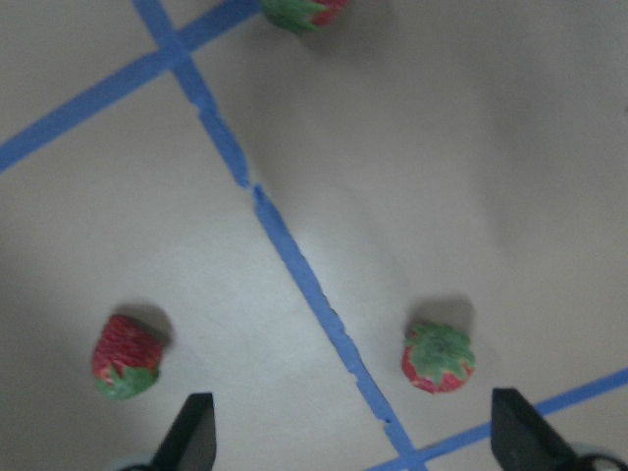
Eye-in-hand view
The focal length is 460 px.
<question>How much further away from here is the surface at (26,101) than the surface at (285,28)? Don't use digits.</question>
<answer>Twenty-eight millimetres.</answer>
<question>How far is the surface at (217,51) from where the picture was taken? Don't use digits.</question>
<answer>One hundred eighty millimetres.</answer>
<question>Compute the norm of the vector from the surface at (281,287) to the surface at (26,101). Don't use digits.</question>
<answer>One hundred thirty-four millimetres.</answer>
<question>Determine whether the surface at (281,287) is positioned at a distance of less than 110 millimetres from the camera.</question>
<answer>No.</answer>
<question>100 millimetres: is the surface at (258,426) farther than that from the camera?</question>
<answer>Yes.</answer>
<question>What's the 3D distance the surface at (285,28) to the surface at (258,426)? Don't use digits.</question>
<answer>One hundred ninety-four millimetres.</answer>
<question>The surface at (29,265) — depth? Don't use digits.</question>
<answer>Two hundred fifteen millimetres.</answer>
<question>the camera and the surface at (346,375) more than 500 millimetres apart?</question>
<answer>No.</answer>
